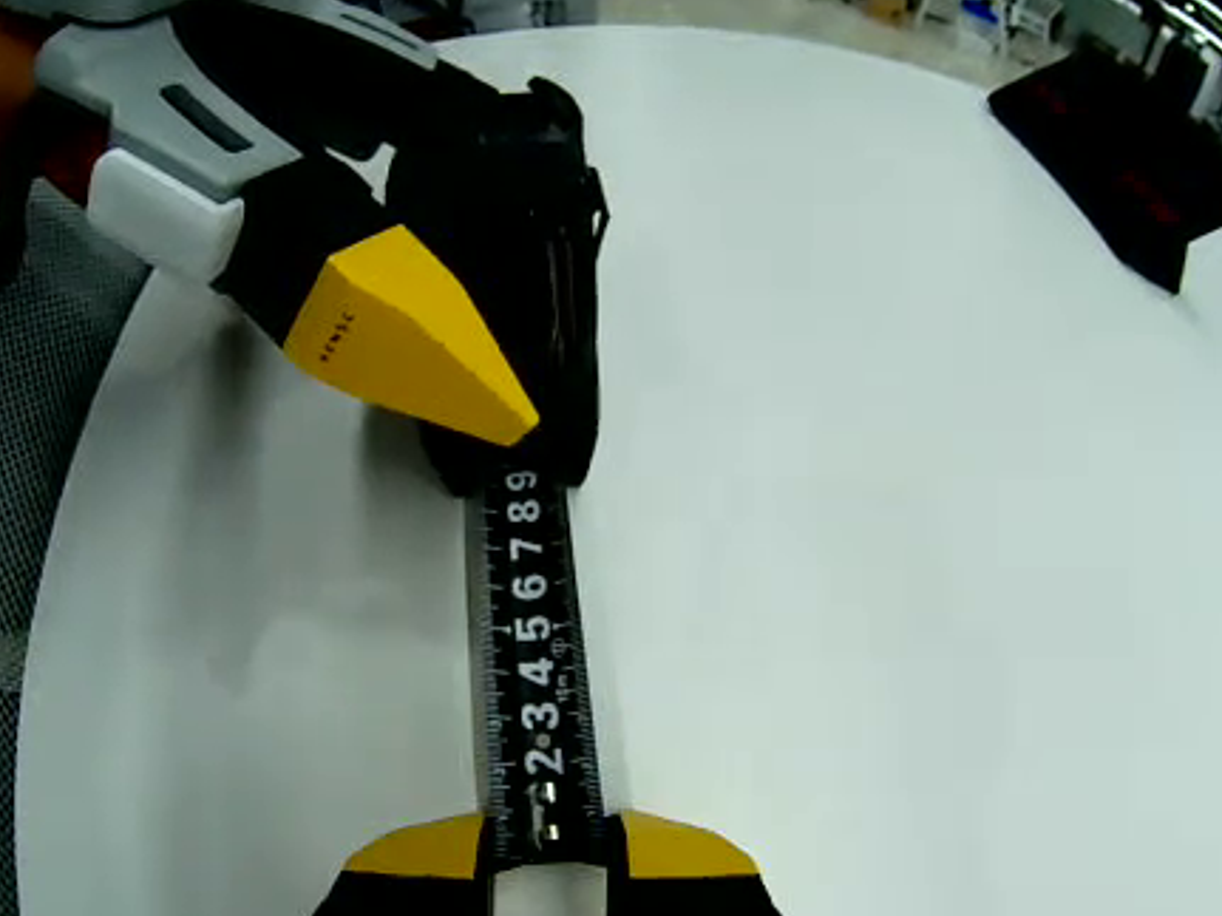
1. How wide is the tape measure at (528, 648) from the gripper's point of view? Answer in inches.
0.9 in
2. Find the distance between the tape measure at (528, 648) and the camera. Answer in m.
0.123 m
